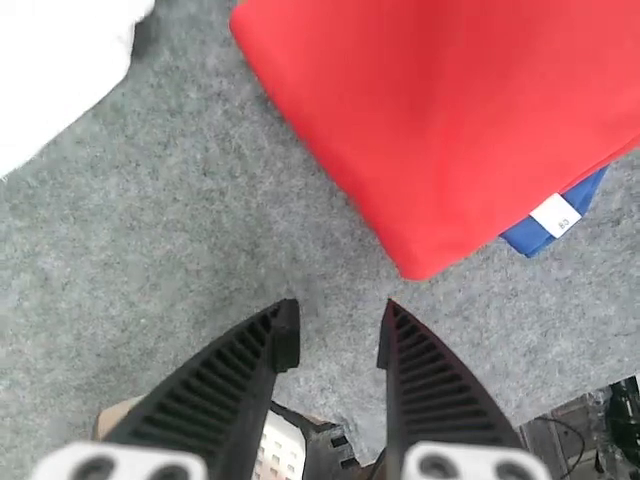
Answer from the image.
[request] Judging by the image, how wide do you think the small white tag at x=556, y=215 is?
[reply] 1.6 centimetres
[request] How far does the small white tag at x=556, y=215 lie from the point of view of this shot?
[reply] 20.1 centimetres
